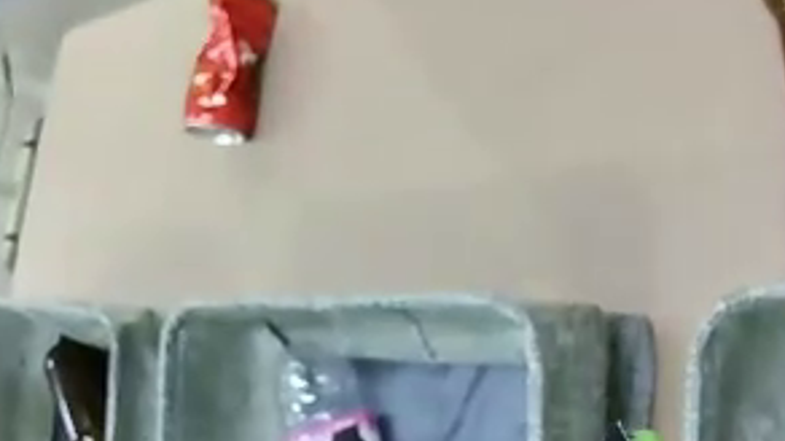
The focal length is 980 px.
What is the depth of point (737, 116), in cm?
47.7
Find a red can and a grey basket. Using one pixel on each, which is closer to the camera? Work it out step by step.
Red can: pixel (224, 98), depth: about 76.1 cm
Grey basket: pixel (4, 399), depth: about 88.9 cm
Comparison: 76.1 < 88.9
Answer: red can
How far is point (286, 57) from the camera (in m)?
0.777
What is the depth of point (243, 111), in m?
0.775
